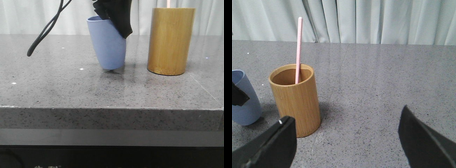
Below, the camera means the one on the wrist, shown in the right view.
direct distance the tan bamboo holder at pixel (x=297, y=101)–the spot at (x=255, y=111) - 11.8 cm.
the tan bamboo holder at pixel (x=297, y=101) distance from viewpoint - 30.6 cm.
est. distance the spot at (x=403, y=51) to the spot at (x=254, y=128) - 57.1 cm.
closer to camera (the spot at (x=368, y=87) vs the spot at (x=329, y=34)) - The spot at (x=368, y=87).
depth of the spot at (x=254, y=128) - 38.2 cm.
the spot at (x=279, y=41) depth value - 82.4 cm.
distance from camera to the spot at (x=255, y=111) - 36.2 cm.
